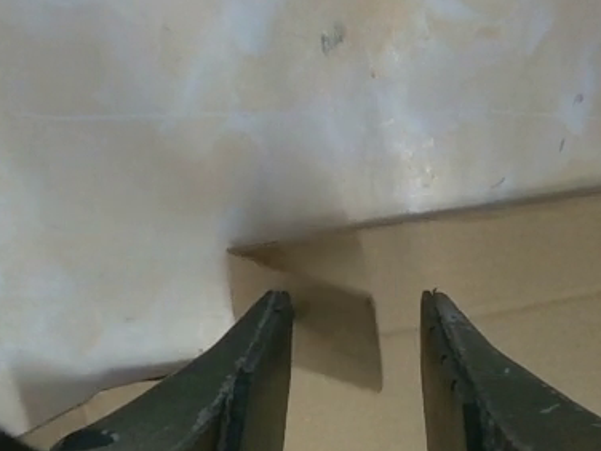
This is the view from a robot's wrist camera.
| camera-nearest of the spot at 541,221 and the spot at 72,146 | The spot at 72,146. |
